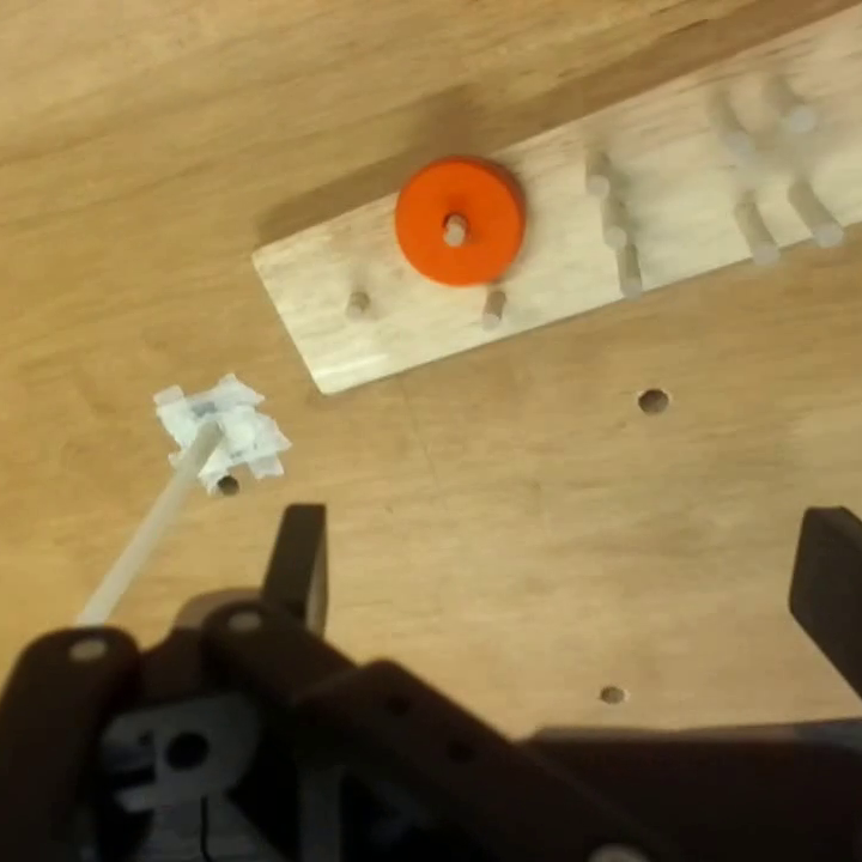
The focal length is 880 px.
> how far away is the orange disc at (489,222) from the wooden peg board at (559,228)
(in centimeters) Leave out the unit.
2.5
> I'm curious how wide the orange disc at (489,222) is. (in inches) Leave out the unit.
1.4
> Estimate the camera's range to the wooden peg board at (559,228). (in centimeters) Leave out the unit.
25.7
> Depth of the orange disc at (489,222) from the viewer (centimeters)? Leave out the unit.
24.4
